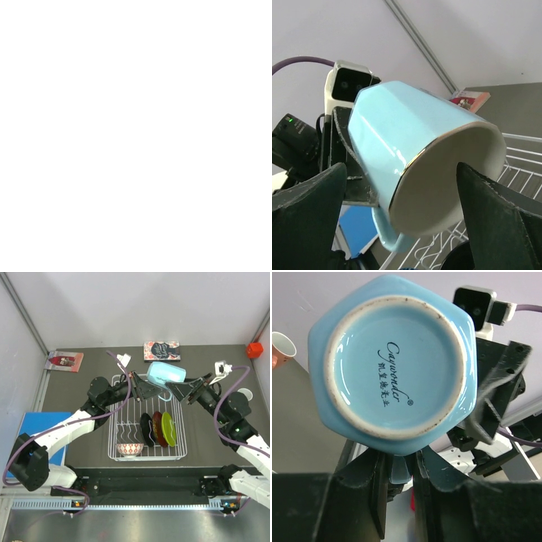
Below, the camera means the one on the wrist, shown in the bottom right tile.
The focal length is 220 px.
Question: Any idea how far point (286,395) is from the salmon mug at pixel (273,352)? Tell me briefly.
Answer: About 116 mm, straight-line.

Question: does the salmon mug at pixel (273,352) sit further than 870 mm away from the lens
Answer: No

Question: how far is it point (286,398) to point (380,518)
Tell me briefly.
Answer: Close to 551 mm.

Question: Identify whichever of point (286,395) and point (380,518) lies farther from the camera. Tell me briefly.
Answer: I'd go with point (286,395).

